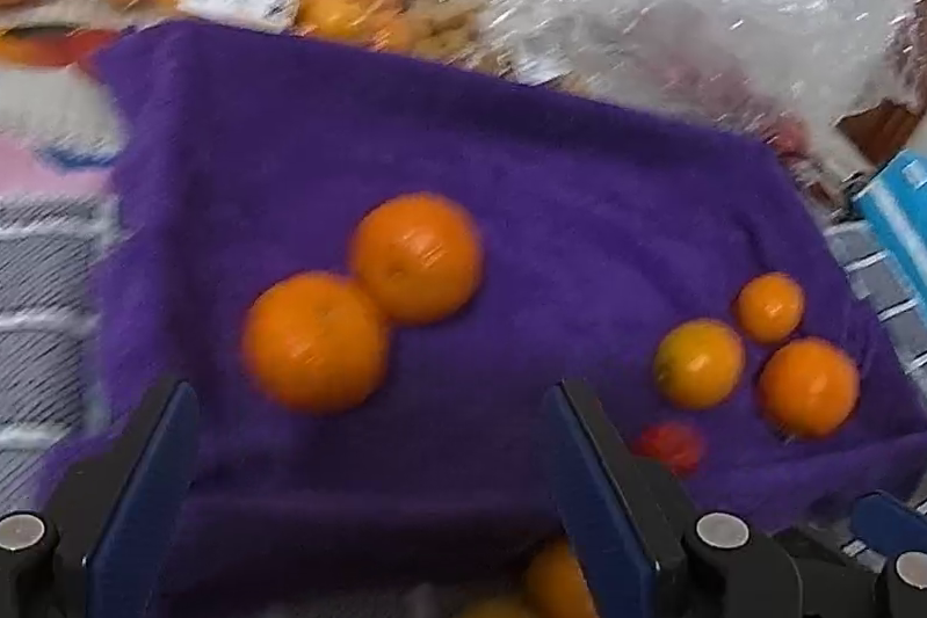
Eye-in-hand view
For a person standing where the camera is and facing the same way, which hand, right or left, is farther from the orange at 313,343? Right
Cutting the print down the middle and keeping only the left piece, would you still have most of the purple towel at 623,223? No
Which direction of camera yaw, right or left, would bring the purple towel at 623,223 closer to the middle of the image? Right
